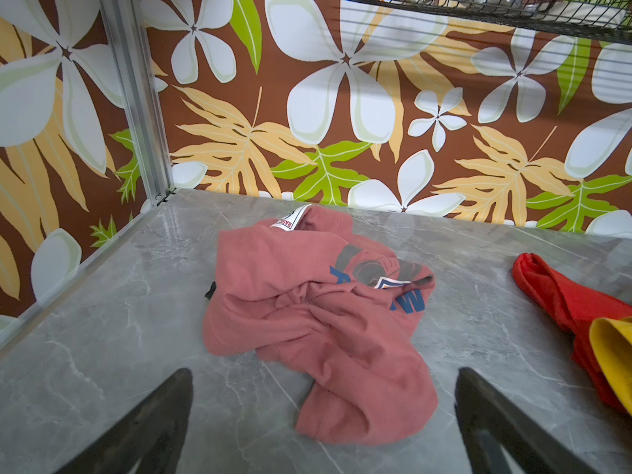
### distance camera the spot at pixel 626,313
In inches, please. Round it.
approximately 10 inches

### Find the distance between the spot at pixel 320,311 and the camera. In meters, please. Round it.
approximately 0.22 meters

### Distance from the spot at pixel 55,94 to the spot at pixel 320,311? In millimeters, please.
approximately 383 millimeters

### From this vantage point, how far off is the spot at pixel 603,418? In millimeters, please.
approximately 223 millimeters

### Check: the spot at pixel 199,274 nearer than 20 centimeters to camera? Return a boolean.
false

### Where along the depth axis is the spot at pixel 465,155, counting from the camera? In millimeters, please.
approximately 474 millimeters

